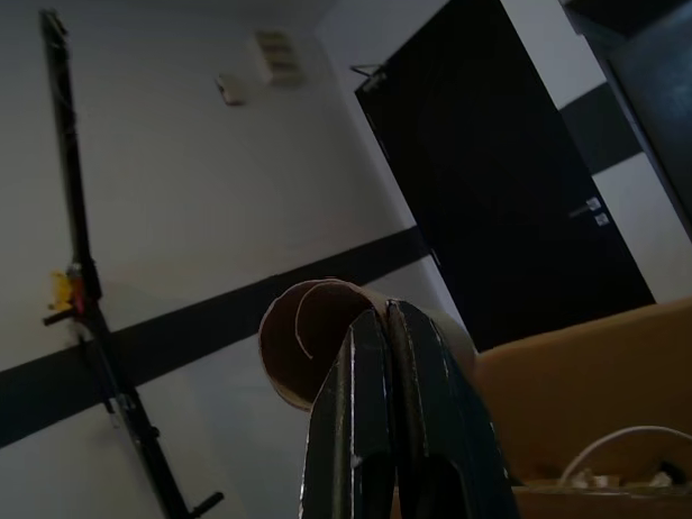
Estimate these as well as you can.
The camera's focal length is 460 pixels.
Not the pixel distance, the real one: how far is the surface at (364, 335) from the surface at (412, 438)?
About 0.026 m apart.
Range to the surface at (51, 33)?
It's roughly 0.902 m from the lens.
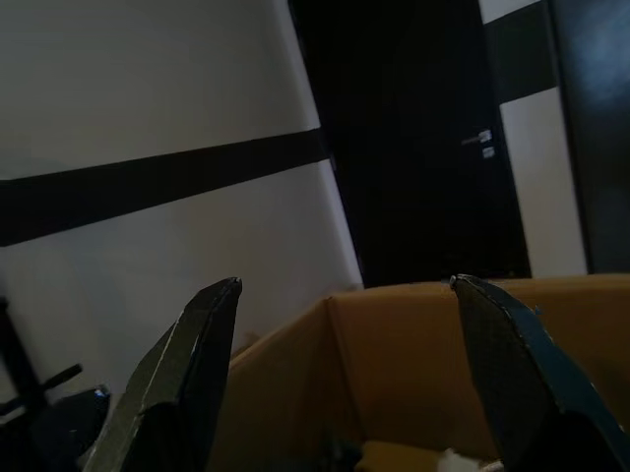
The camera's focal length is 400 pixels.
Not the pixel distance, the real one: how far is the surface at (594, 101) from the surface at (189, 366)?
About 1.182 m apart.
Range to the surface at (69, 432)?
It's roughly 0.190 m from the lens.
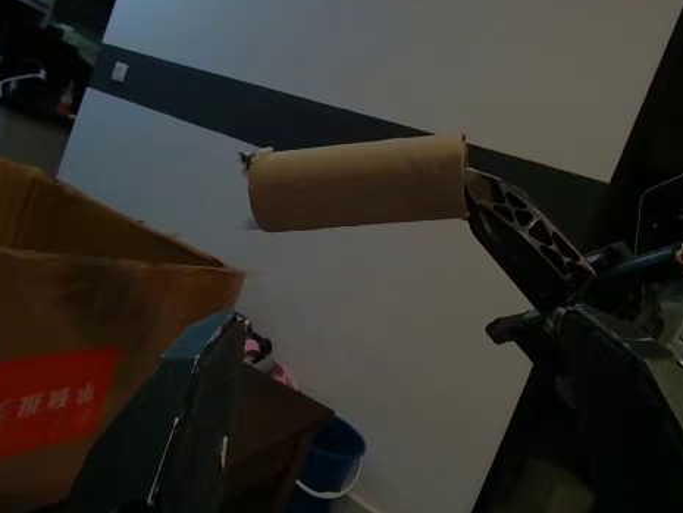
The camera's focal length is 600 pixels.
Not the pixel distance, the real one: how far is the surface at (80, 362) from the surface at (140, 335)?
About 0.042 m apart.
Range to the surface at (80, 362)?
It's roughly 0.345 m from the lens.
